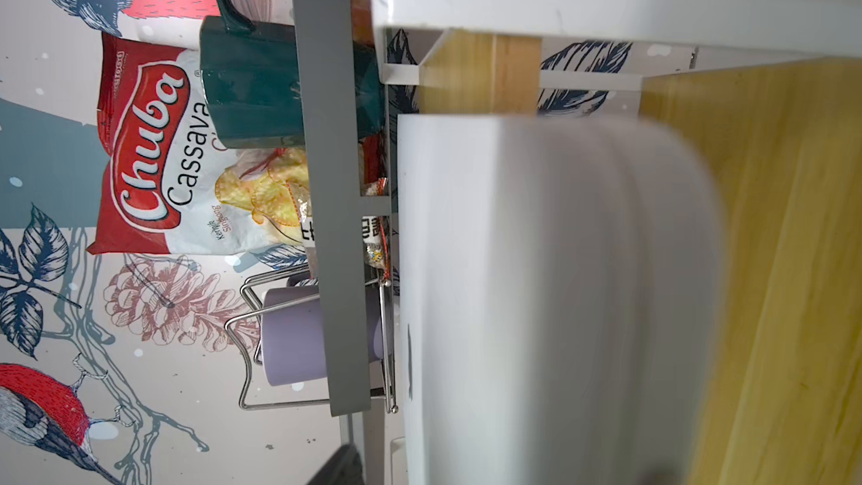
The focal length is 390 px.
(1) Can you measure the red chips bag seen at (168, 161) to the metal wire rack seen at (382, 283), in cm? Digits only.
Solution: 19.7
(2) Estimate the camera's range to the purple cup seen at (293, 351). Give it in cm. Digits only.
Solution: 33.0
